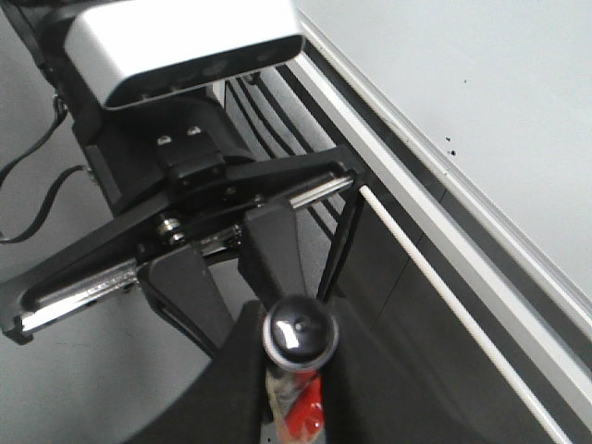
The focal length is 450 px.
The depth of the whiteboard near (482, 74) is 318 millimetres.
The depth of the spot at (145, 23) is 126 millimetres.
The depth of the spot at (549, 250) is 302 millimetres.
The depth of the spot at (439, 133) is 367 millimetres.
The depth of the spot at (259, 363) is 84 millimetres.
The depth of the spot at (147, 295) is 174 millimetres.
